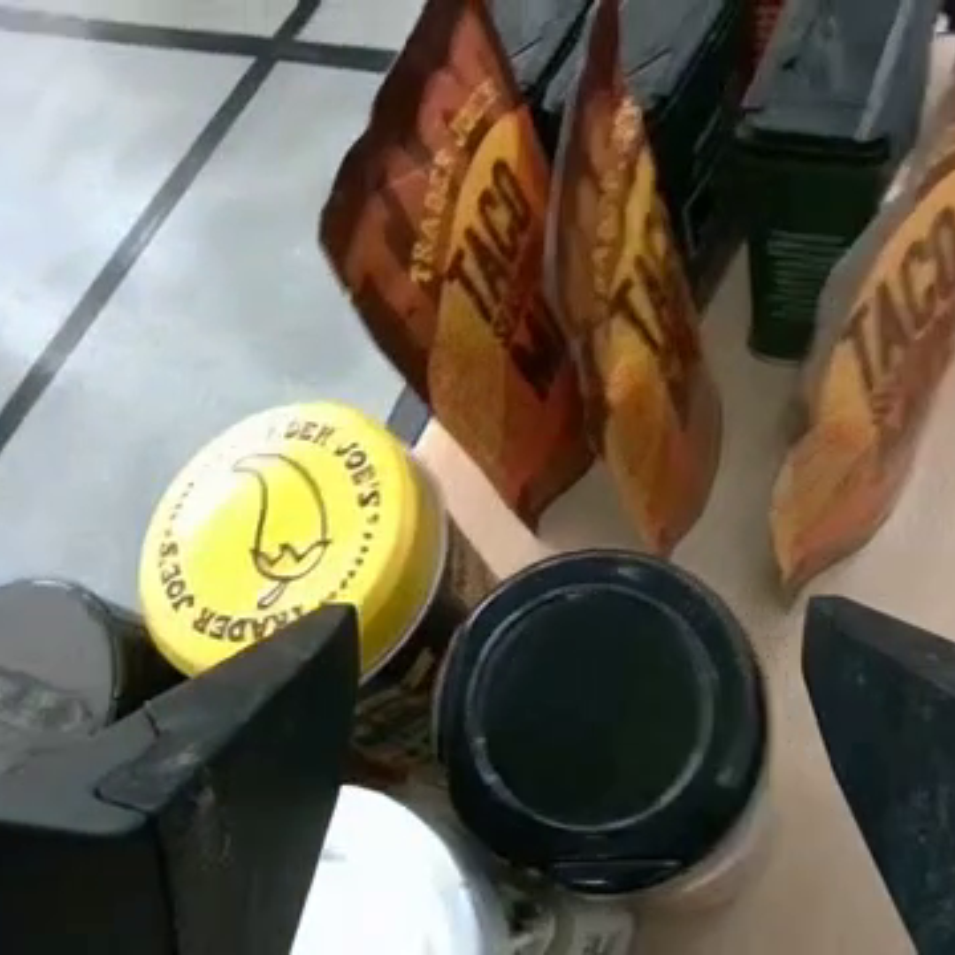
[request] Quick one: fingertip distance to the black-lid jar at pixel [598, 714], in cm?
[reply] 1.2 cm.
